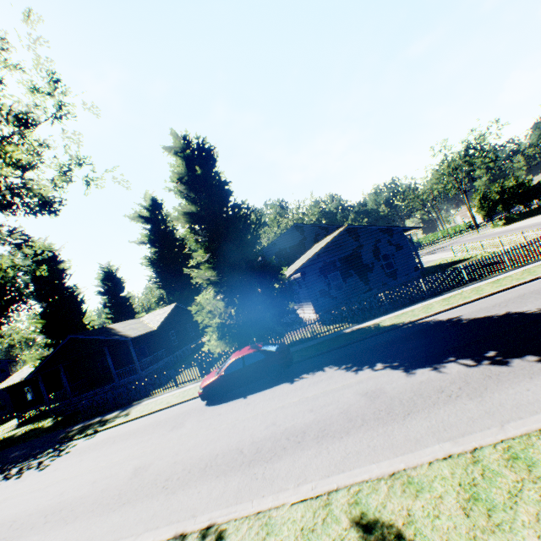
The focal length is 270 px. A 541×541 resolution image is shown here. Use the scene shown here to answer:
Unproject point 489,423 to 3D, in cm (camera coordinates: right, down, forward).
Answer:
(440, 308, 542)

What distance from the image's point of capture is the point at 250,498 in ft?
19.3

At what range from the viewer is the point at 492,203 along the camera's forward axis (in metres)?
44.6

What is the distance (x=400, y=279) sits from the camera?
2245 cm

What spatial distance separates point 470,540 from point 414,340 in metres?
8.33

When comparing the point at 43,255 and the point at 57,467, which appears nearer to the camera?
the point at 57,467

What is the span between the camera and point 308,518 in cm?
471

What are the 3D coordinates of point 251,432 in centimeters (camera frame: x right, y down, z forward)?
(-61, 519, 867)

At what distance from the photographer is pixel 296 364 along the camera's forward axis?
1386cm

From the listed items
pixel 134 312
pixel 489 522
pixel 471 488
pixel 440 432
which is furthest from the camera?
pixel 134 312

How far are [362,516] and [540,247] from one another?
63.7 feet

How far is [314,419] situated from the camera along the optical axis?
8.00 metres

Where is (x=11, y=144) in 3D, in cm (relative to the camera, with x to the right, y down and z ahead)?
(-938, -458, 980)

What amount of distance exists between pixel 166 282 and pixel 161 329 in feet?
44.6

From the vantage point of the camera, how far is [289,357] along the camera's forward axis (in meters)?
13.0

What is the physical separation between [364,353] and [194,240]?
11894 millimetres

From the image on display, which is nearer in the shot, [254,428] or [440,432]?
[440,432]

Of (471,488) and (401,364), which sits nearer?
(471,488)

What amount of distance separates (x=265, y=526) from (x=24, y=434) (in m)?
28.7

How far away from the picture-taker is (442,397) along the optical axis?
6.79 meters

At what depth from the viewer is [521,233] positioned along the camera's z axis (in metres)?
20.8

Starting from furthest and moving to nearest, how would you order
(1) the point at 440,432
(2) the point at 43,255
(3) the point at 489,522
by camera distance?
1. (2) the point at 43,255
2. (1) the point at 440,432
3. (3) the point at 489,522

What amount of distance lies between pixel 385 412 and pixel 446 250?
41.5m
